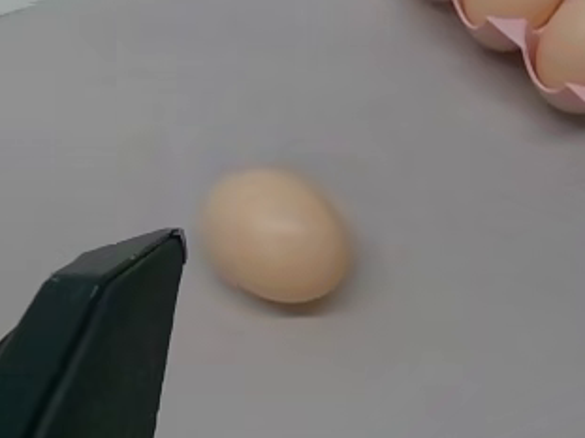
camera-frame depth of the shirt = not found
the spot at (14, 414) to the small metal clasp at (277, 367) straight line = not in view
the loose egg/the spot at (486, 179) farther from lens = the spot at (486, 179)
